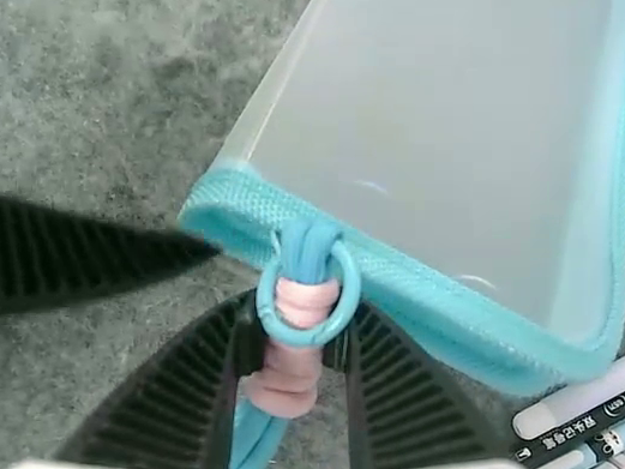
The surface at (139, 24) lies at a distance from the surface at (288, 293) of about 16.1 cm.
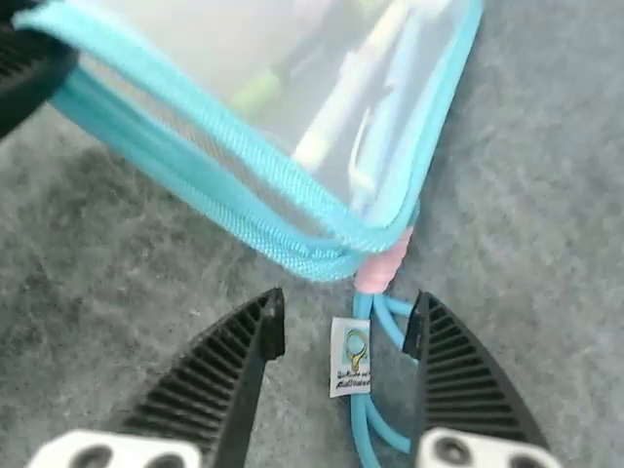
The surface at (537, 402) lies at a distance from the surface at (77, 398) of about 19.3 cm.
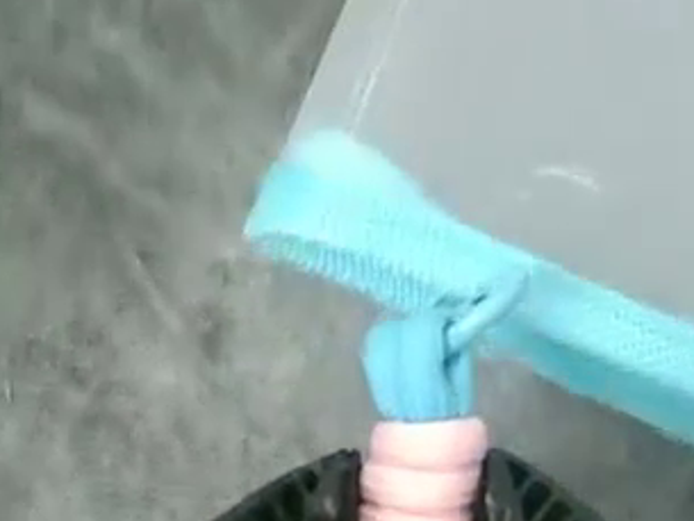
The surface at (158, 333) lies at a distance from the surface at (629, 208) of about 9.9 cm.
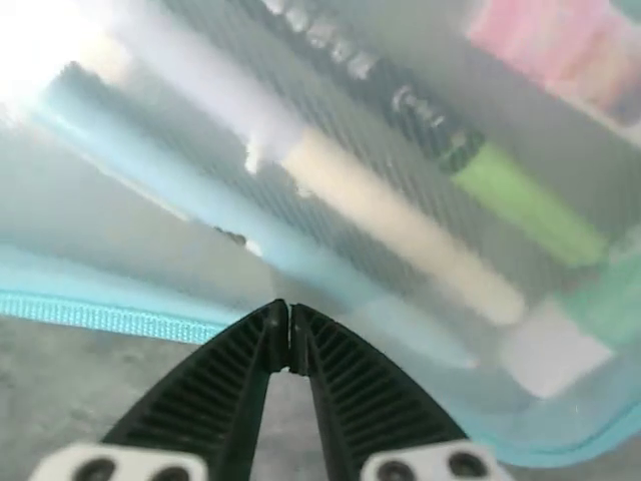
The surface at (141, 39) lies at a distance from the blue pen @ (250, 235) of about 5.8 cm.
